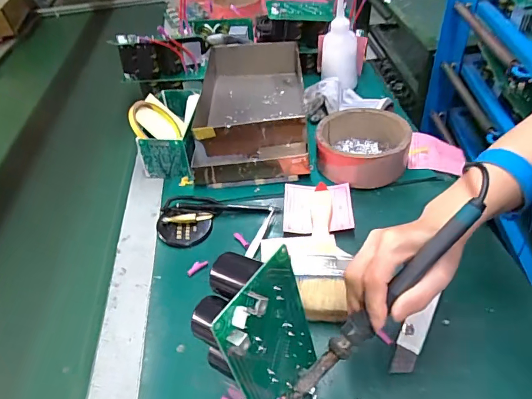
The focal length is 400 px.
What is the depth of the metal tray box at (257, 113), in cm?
64.9
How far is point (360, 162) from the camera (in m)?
0.53
